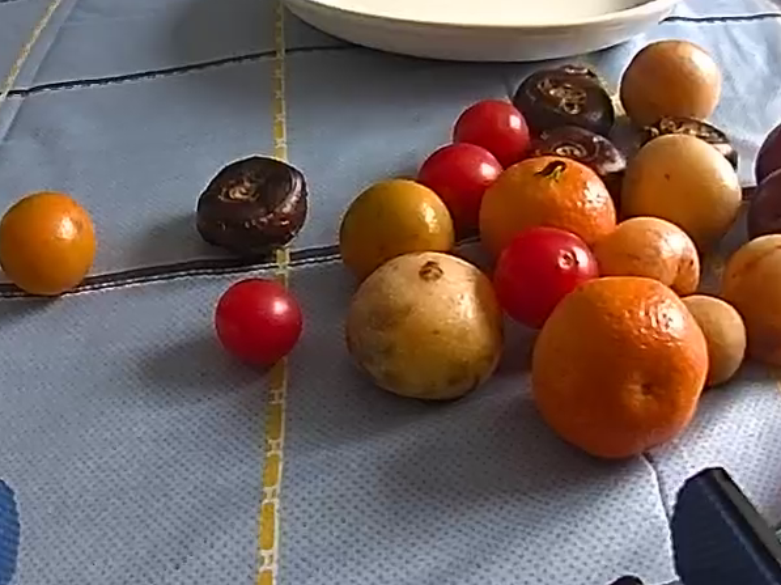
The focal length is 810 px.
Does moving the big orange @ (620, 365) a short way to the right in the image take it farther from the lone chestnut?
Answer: yes
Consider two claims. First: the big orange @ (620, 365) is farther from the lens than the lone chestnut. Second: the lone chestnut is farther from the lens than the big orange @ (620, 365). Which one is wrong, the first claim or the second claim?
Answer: the first claim
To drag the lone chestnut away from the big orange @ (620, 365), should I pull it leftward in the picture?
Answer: yes
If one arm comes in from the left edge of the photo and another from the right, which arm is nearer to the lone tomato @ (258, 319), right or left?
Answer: left
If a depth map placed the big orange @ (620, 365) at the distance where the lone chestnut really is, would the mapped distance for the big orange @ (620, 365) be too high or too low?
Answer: too high
